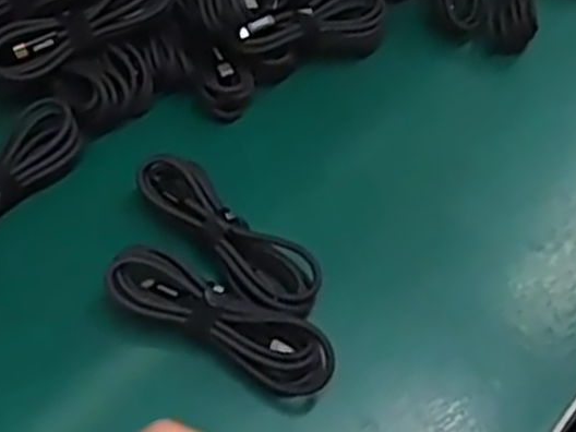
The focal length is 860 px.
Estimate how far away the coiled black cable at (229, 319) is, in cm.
40.8
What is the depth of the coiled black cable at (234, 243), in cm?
43.4
